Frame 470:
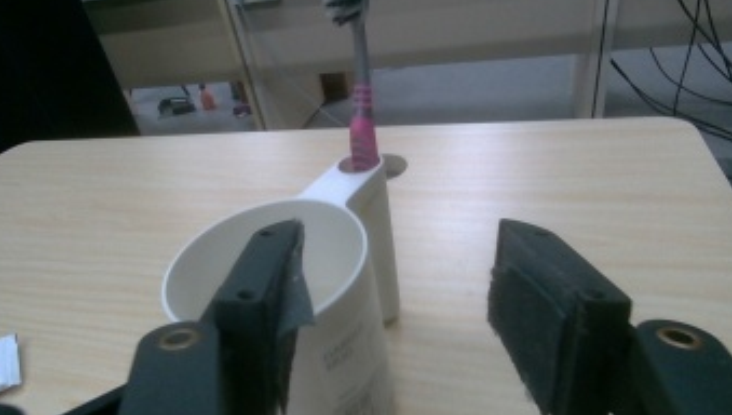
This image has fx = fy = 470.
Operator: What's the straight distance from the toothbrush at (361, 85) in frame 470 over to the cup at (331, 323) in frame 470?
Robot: I get 11 cm.
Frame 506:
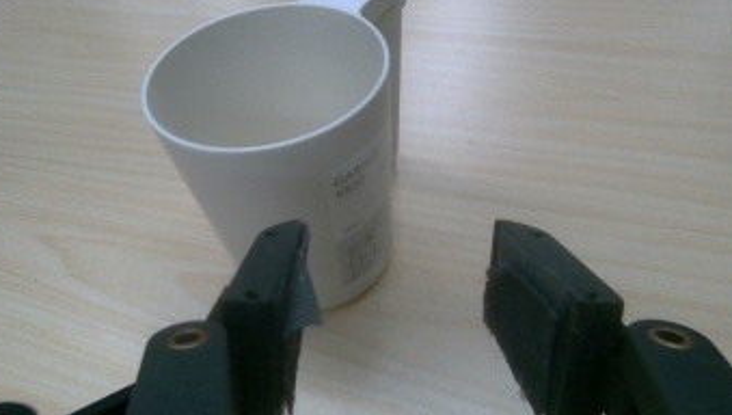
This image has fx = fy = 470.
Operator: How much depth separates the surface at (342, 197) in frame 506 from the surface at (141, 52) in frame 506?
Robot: Looks like 20 cm.
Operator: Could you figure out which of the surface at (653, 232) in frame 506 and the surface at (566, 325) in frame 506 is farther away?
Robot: the surface at (653, 232) in frame 506
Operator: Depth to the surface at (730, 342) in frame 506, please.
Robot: 18 cm from the camera.
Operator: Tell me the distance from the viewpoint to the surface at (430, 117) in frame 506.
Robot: Looks like 27 cm.
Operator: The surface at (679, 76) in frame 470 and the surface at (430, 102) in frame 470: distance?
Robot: About 96 cm.
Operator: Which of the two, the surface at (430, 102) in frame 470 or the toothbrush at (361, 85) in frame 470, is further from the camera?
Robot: It would be the surface at (430, 102) in frame 470.
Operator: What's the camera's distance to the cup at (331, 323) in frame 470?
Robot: Around 15 cm.
